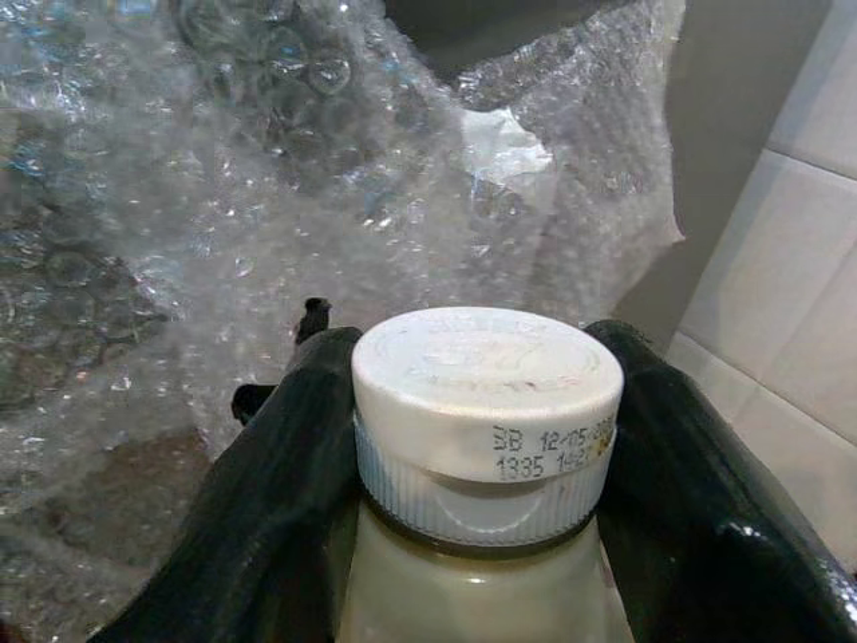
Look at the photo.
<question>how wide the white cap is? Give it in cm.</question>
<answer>3.1 centimeters</answer>
